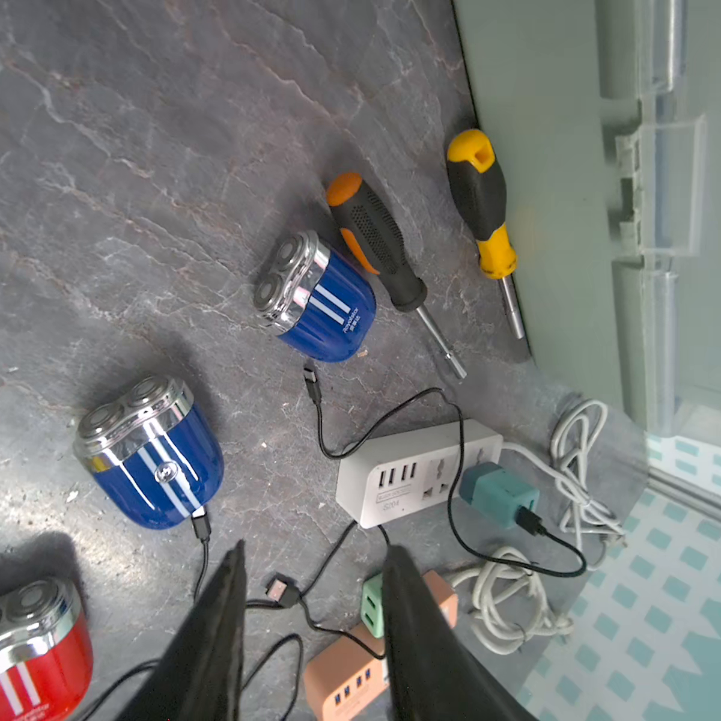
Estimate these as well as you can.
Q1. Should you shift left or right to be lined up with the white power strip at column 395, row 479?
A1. Right

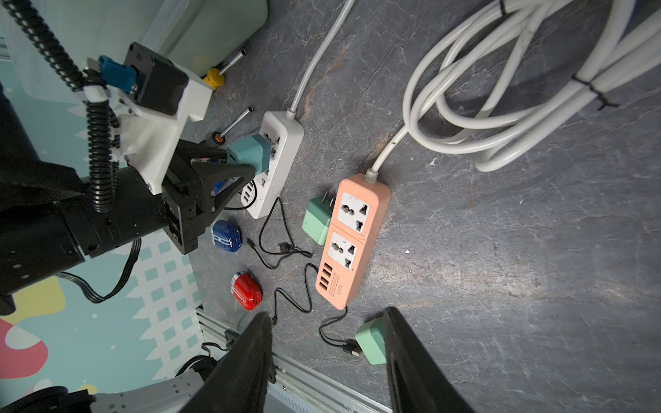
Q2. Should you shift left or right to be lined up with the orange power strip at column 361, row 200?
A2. Right

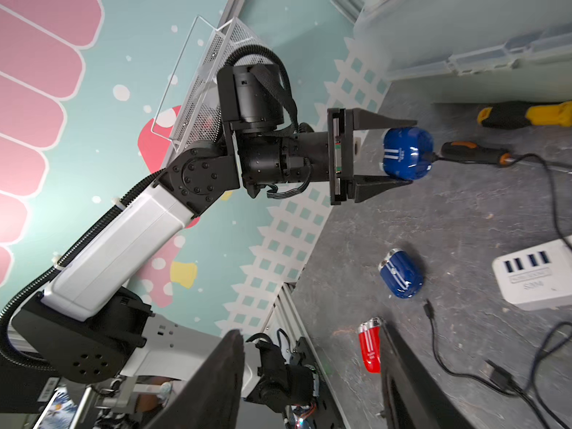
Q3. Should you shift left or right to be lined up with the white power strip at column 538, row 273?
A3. Right

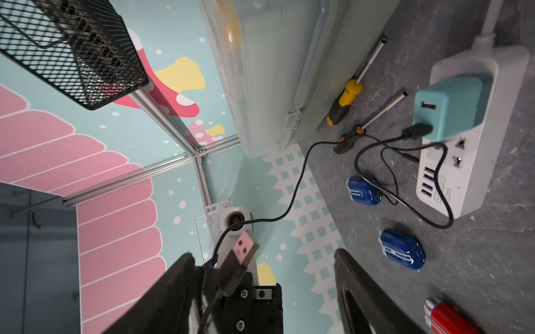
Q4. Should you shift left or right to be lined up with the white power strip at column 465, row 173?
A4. Right

